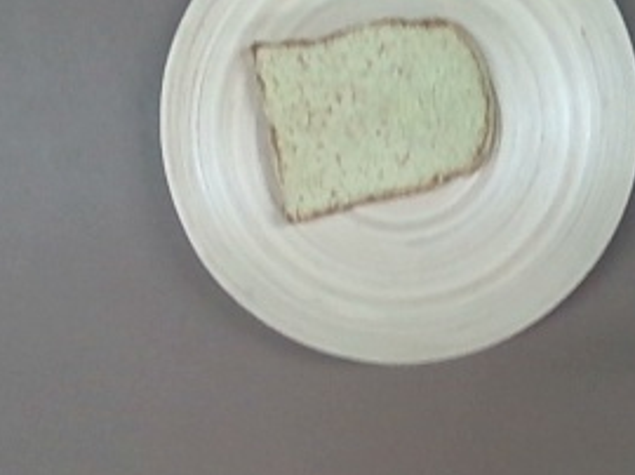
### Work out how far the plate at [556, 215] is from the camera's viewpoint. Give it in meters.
0.587 m

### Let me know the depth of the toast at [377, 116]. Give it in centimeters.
59.0 cm

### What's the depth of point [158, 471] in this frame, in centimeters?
65.5 cm

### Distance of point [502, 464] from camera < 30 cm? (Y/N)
N

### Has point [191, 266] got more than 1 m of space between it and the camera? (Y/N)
N

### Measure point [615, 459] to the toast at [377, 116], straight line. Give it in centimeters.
28.9 cm

